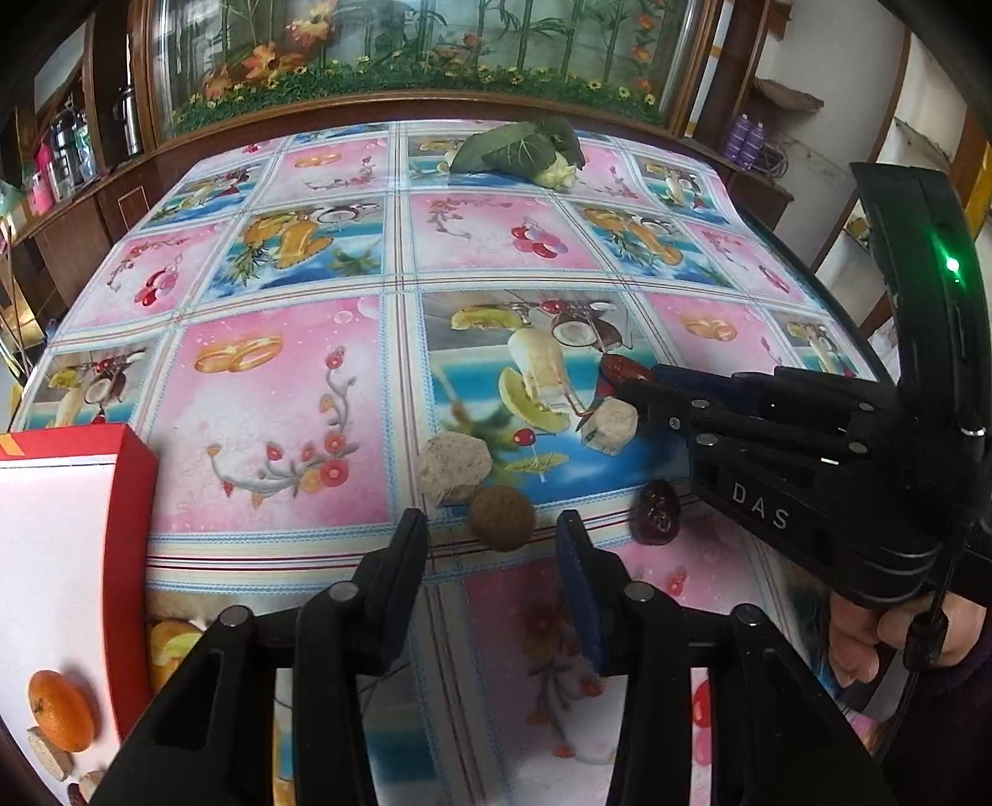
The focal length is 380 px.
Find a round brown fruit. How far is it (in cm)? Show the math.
Position in the image: (501, 517)
Edges: (470, 499), (531, 535)
Size in pixels = sqrt((531 - 470)^2 + (535 - 499)^2) = 71 px
True size: about 2.3 cm
Depth = focal length * true size / size in pixels = 380 * 2.3 / 71 = 12.3 cm
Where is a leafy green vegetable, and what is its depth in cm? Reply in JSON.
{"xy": [526, 152], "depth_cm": 29.9}
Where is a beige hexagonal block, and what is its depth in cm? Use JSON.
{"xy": [452, 467], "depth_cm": 12.8}
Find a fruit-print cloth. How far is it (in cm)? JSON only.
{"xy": [279, 403], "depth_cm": 15.1}
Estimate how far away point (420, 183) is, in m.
0.298
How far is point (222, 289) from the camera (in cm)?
18.9
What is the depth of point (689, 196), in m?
0.400
